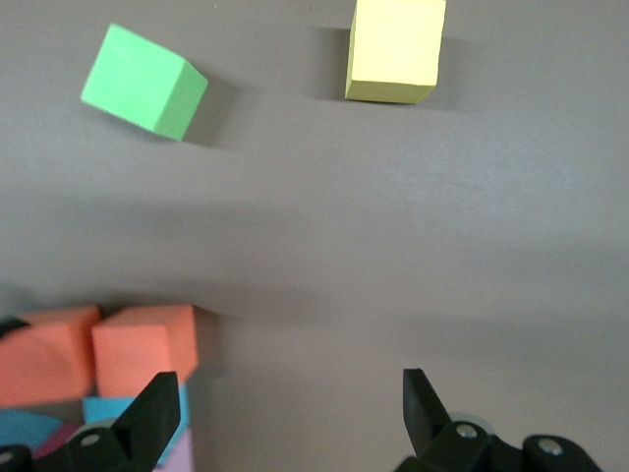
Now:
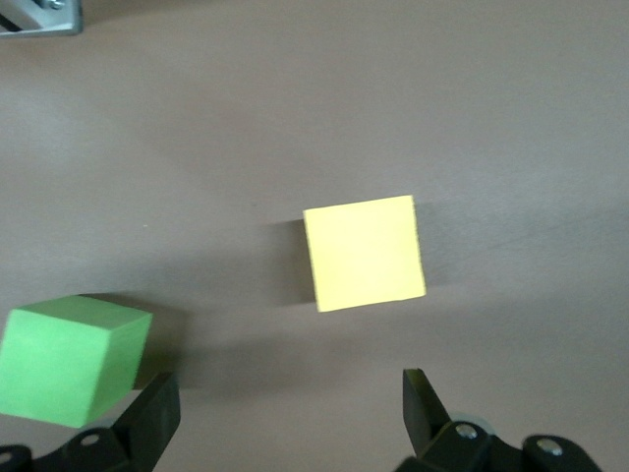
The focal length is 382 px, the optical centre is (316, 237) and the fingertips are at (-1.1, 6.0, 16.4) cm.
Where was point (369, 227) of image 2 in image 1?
[406, 19]
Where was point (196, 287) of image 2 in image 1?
[248, 68]
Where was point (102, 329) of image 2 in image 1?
[177, 58]
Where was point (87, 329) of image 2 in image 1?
[166, 55]
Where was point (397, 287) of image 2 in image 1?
[416, 75]
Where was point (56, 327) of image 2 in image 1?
[143, 47]
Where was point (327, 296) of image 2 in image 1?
[359, 68]
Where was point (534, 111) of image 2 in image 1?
out of view
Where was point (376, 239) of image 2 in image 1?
[410, 31]
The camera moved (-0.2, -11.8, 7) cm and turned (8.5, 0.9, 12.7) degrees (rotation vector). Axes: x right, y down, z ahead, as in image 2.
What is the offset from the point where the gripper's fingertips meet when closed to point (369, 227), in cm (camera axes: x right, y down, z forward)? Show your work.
Same point in image 1: (406, 19)
Lens distortion: small
Corrected for the turn = (406, 19) rotated by (-8.5, -0.9, -12.7) degrees = (353, 76)
Shift in y = 76 - 227 = -151 px
Pixels from centre = 76 - 237 = -161 px
Depth = (focal length · move down - pixels from centre · move ahead) / shift = (382 · (-11.8) - (-161) · 7) / (-151) = (-4507.6 - (-1127)) / (-151) = -3380.6 / (-151) = 22.4 cm
Right of the camera = (x - centre x) · depth / focal length = (369 - 316) · 22.4 / 382 = 3.1 cm
Down from the camera = (y - centre y) · depth / focal length = (227 - 237) · 22.4 / 382 = -0.6 cm
Offset = (right, down, depth) - fingertips = (3.1, -0.6, 22.4) - (-1.1, 6.0, 16.4) = (4.2, -6.6, 6.0) cm
Between the fingers? no
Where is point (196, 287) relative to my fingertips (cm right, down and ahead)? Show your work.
Same point in image 1: (248, 68)
Lens distortion: small
Corrected for the turn = (248, 68) rotated by (-8.5, -0.9, -12.7) degrees = (217, 150)
Shift in y = 150 - 287 = -137 px
Pixels from centre = 150 - 237 = -87 px
Depth = (focal length · move down - pixels from centre · move ahead) / shift = (382 · (-11.8) - (-87) · 7) / (-137) = (-4507.6 - (-609)) / (-137) = -3898.6 / (-137) = 28.5 cm
Right of the camera ≈ -9.1 cm
Down from the camera ≈ 3.7 cm
Offset = (right, down, depth) - fingertips = (-9.1, 3.7, 28.5) - (-1.1, 6.0, 16.4) = (-8.0, -2.3, 12.1) cm
Between the fingers? no
